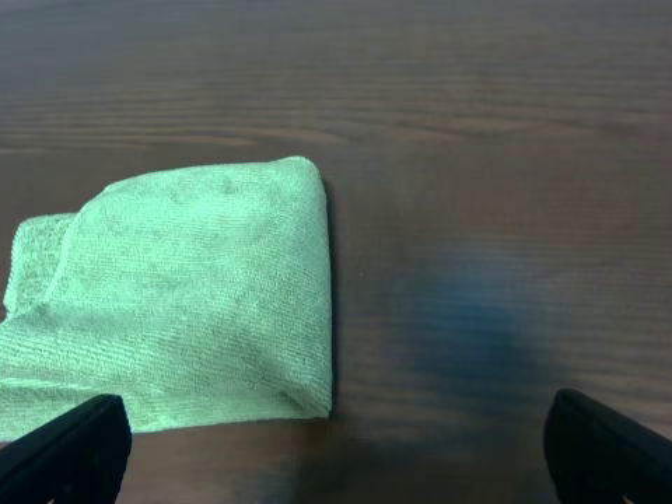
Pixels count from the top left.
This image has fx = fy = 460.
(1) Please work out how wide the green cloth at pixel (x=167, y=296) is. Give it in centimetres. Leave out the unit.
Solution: 14.7
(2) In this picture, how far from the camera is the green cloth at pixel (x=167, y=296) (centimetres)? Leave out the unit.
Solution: 19.2
